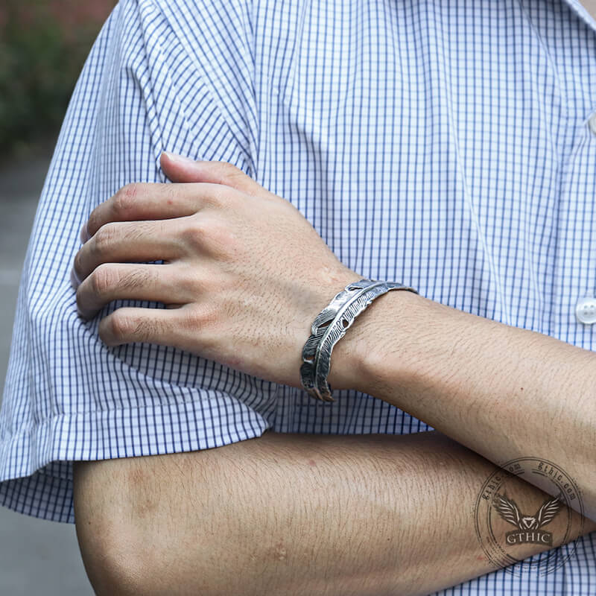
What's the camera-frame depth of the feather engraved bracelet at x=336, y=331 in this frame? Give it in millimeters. 562
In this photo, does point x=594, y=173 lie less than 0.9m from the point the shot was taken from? Yes
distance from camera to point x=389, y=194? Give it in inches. 24.7
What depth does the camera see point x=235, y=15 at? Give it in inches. 24.8
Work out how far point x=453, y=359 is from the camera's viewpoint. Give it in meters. 0.568
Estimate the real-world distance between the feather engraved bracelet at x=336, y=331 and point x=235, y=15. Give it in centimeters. 18.8
